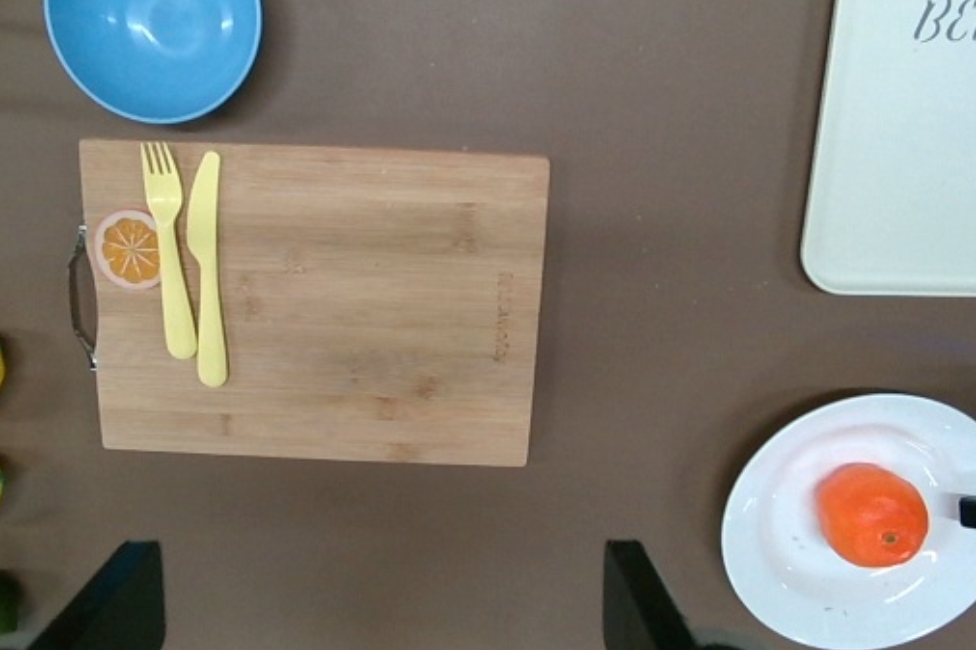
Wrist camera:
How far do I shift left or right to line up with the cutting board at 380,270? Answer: It comes to 0.027 m left.
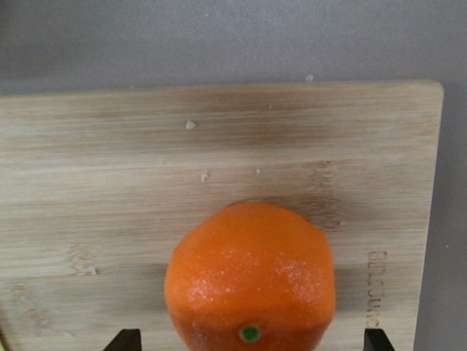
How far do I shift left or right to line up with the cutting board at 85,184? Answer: It comes to 0.080 m left.
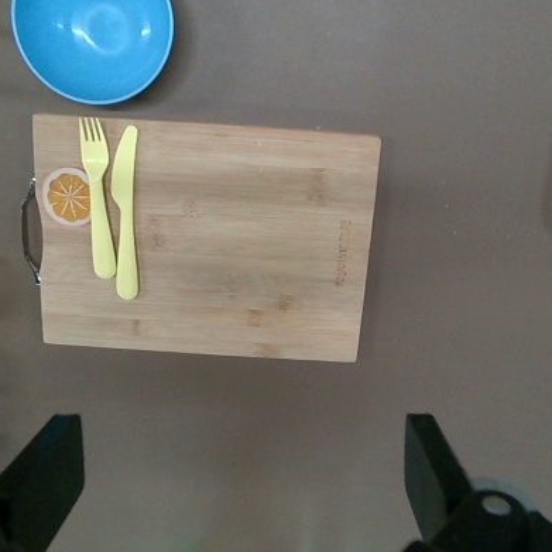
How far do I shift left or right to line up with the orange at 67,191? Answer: It comes to 0.194 m left.
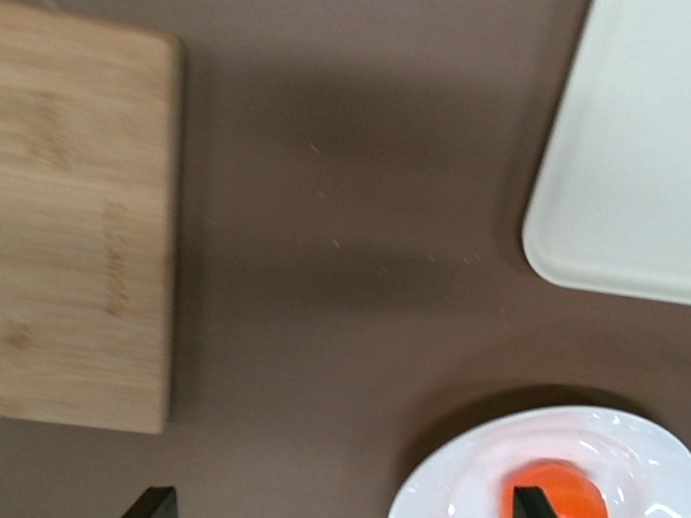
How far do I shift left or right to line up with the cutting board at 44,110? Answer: It comes to 0.148 m left.
